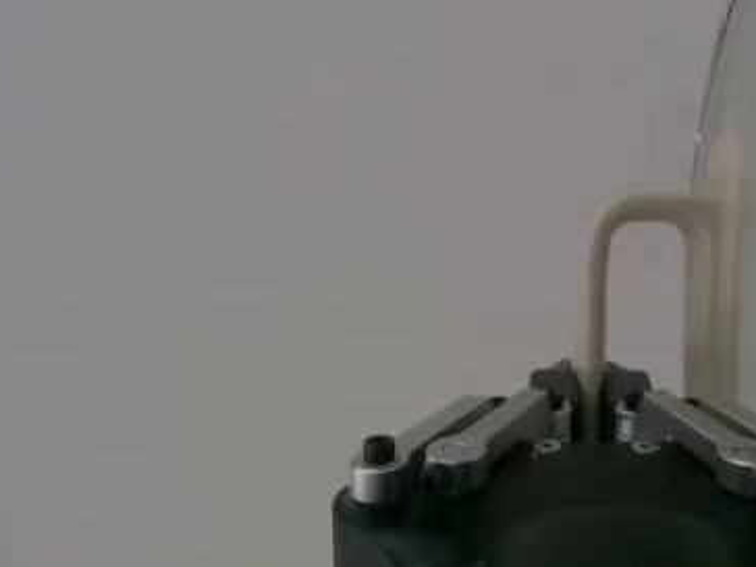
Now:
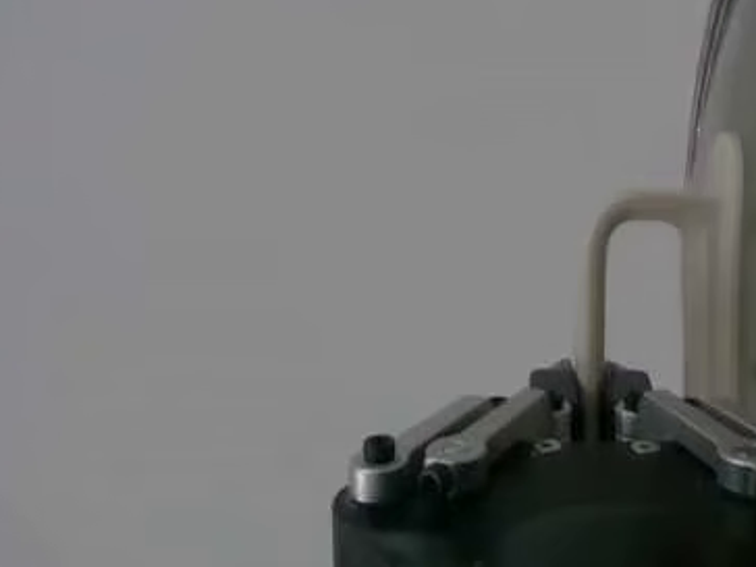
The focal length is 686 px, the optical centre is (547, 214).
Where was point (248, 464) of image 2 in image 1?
[446, 61]
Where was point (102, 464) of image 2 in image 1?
[330, 43]
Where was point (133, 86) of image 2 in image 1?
out of view
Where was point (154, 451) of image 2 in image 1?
[373, 39]
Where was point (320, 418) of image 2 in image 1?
[510, 34]
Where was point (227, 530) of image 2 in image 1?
[421, 112]
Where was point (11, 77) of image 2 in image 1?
out of view
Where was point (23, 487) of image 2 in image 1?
[266, 51]
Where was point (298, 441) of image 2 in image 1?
[489, 49]
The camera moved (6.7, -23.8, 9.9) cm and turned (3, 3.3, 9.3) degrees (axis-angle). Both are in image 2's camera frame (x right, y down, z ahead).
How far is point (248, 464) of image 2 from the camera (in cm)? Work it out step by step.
In image 1: (446, 61)
Lens distortion: small
Corrected for the turn = (446, 61) rotated by (-3, -3.3, -9.3) degrees = (386, 118)
Parallax in y = 118 - 464 = -346 px
Pixels from centre = 118 - 214 = -96 px
Depth = (focal length * move down - pixels from centre * move ahead) / parallax = (686 * (-23.8) - (-96) * 9.9) / (-346) = (-16326.8 - (-950.4)) / (-346) = -15376.4 / (-346) = 44.4 cm
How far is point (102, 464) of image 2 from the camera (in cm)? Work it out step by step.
In image 1: (330, 43)
Lens distortion: small
Corrected for the turn = (330, 43) rotated by (-3, -3.3, -9.3) degrees = (266, 118)
Parallax in y = 118 - 464 = -346 px
Pixels from centre = 118 - 214 = -96 px
Depth = (focal length * move down - pixels from centre * move ahead) / parallax = (686 * (-23.8) - (-96) * 9.9) / (-346) = (-16326.8 - (-950.4)) / (-346) = -15376.4 / (-346) = 44.4 cm
